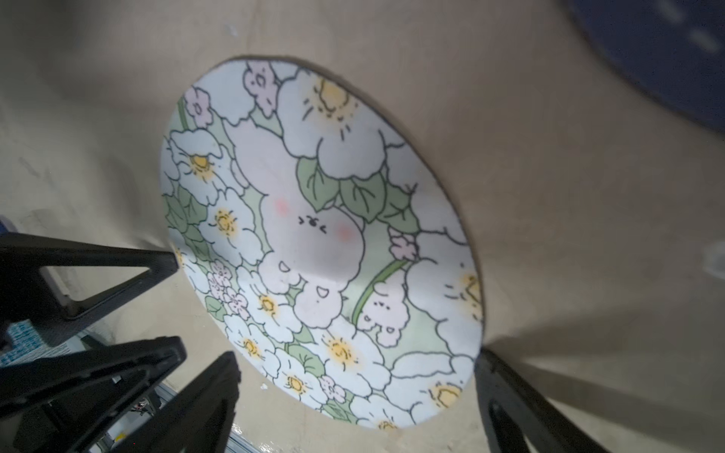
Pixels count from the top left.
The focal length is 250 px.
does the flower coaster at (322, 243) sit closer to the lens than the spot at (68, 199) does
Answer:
Yes
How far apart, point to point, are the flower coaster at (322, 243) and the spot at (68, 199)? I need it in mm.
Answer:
234 mm
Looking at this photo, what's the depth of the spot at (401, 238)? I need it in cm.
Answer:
8.3 cm
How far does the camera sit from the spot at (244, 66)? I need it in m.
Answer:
0.083 m
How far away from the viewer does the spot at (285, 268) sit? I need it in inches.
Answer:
4.5 in
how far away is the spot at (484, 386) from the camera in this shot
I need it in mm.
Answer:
89 mm
